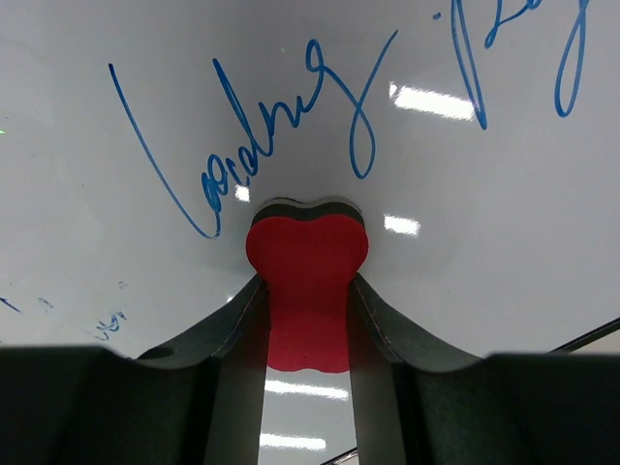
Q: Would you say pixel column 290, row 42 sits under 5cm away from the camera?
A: No.
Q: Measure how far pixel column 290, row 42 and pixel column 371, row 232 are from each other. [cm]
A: Just about 7.1cm.
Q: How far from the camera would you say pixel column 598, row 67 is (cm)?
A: About 11.2cm from the camera.
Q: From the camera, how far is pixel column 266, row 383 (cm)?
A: Maybe 19.0cm.
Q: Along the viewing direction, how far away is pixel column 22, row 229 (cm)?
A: Estimated at 14.7cm.
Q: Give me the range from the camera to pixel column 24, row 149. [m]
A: I'd say 0.131m.
